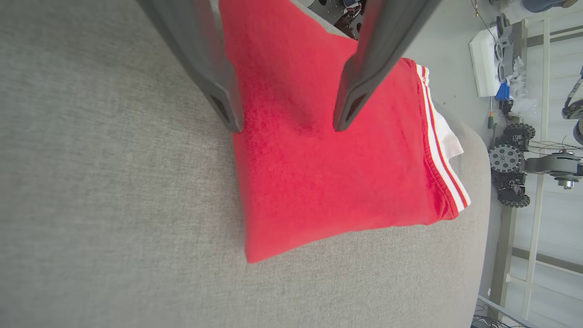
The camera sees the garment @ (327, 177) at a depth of thirteen centimetres.
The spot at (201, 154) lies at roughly eleven centimetres from the camera.
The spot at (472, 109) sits one hundred twenty-eight centimetres from the camera.
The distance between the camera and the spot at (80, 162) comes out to eight centimetres.
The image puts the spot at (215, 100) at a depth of eight centimetres.
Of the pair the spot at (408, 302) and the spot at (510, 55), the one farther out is the spot at (510, 55).
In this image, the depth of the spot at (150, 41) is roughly ten centimetres.
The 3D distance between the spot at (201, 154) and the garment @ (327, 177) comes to seven centimetres.
